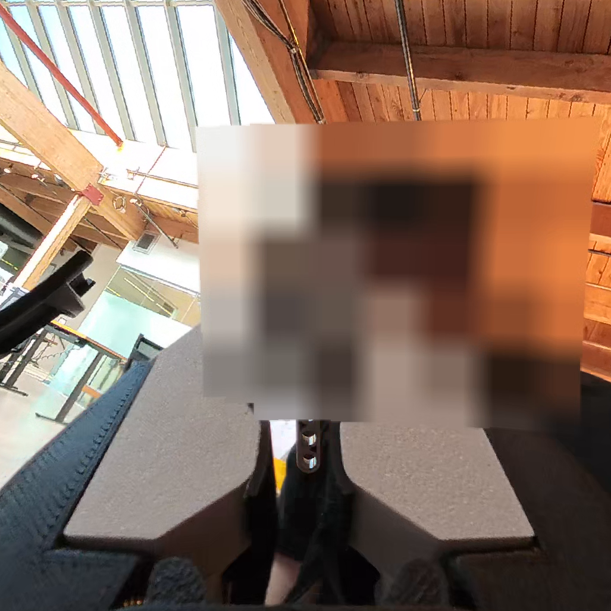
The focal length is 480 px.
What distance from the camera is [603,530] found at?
0.064 meters

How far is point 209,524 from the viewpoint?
67mm

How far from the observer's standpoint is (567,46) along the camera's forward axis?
2.704 meters

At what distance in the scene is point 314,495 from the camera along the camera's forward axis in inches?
6.10

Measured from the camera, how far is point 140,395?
8.7cm

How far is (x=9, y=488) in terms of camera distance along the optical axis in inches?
2.79

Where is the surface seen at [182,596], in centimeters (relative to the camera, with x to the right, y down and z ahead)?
(-1.5, 3.5, 5.7)

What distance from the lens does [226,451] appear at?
7.6 cm

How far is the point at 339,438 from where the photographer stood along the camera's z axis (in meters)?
0.079

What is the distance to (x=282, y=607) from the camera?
0.052 metres
